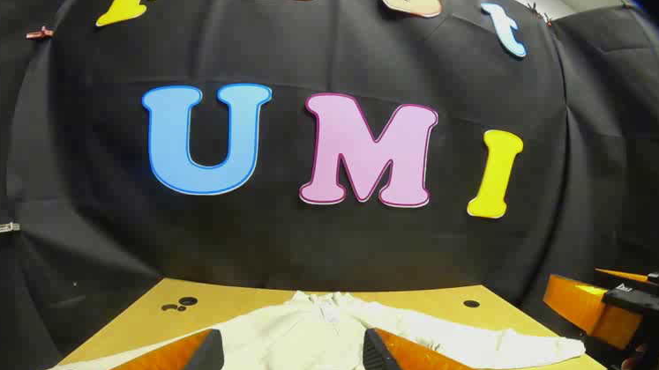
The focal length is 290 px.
Operator: What's the distance to the spot at pixel [378, 52] from the camera position in centimetres? Leave out the unit.
Robot: 69.6
Operator: What is the depth value of the spot at pixel [263, 70] in centimetres? Leave out the unit.
Robot: 64.7
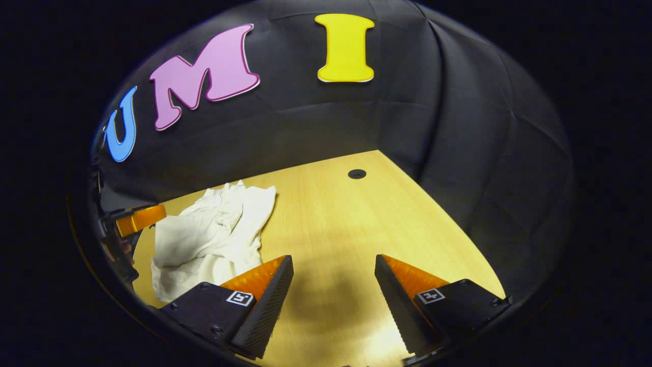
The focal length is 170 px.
Operator: What's the distance to the tabletop @ [346, 219] from the camera position in centimetres? Leave out the unit.
Robot: 35.8
Operator: What is the depth value of the spot at pixel [392, 110] in centimetres? Leave out the unit.
Robot: 50.7
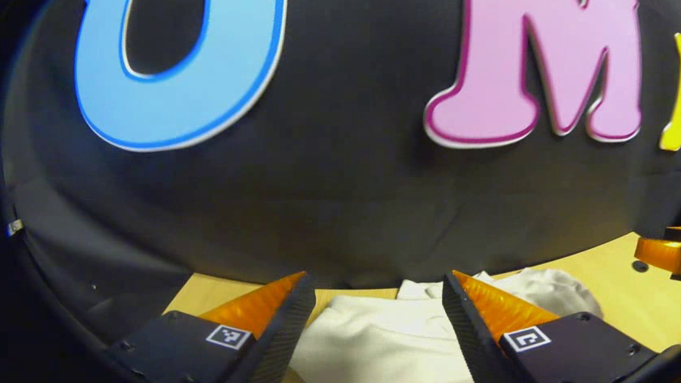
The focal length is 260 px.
Operator: What's the distance to the garment @ [383, 343] from the camera position in centimetres? Leave out the unit.
Robot: 30.8
Operator: What is the depth value of the spot at pixel [401, 154] in centimetres? Leave out the unit.
Robot: 22.3
